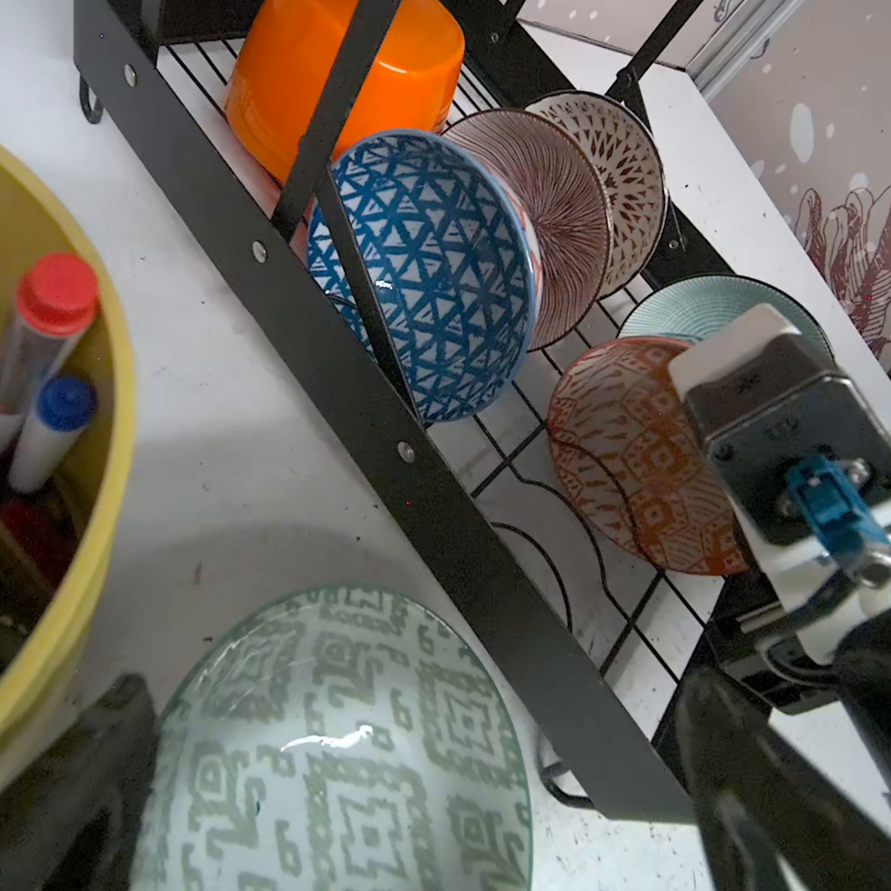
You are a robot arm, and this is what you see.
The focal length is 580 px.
Prompt: If the camera swivels sideways, in which direction, left or right, does the dish rack near (592, 698) get centred before it is lost?
(a) right
(b) left
Response: (a)

Prompt: Drag the green-patterned bowl near (695, 305) horizontally toward the nearest side edge of the frame. Which of its sides is at the front, right or left?
(a) right
(b) left
Response: (a)

